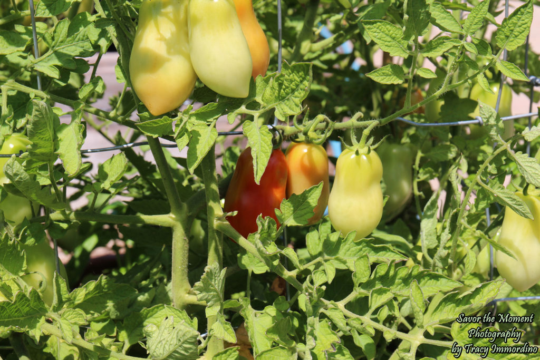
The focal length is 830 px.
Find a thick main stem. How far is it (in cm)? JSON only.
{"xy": [177, 229], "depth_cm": 69.7}
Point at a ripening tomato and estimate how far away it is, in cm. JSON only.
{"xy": [254, 193], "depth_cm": 68.7}
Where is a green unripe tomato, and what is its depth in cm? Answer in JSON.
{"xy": [396, 177], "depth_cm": 84.8}
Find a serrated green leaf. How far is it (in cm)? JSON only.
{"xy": [463, 303], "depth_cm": 62.1}
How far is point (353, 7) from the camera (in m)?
0.745
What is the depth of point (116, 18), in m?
0.617
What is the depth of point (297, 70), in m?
0.581
